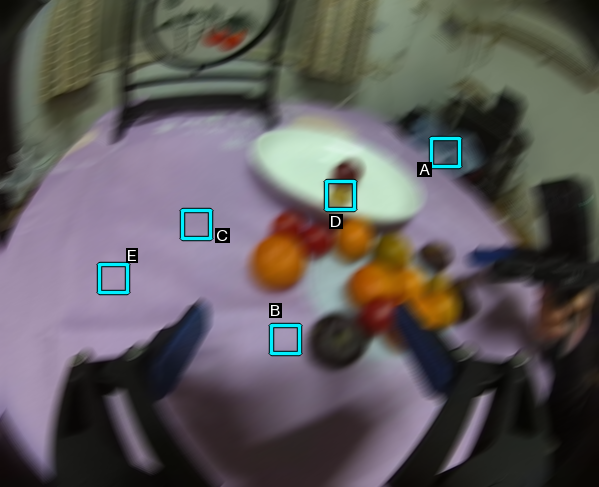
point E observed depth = 14.7 centimeters
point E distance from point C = 9.8 centimeters
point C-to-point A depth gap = 72.9 centimeters
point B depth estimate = 15.4 centimeters
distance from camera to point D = 25.6 centimeters
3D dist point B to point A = 119.9 centimeters
